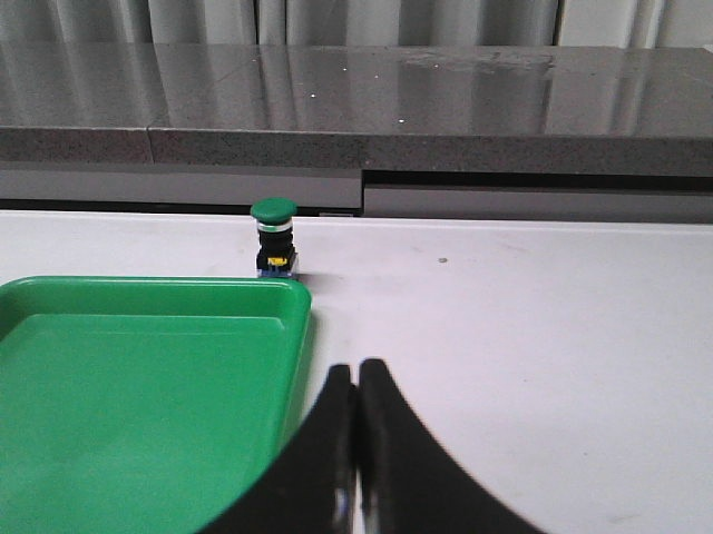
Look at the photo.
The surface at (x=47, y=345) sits 0.41 metres from the camera.
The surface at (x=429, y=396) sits 0.36 metres from the camera.
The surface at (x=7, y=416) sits 0.35 metres from the camera.
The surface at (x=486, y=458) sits 0.32 metres from the camera.
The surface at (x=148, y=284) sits 0.44 metres from the camera.
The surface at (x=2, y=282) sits 0.50 metres from the camera.
